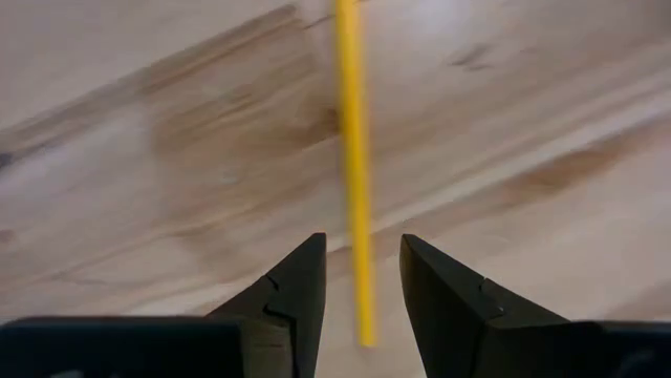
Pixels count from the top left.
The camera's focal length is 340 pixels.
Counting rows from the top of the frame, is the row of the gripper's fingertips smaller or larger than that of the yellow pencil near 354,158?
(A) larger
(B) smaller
(A)
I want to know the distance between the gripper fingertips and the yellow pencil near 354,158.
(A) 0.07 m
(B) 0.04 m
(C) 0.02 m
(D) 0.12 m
(B)
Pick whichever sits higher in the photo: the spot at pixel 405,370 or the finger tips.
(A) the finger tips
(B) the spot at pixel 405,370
(A)
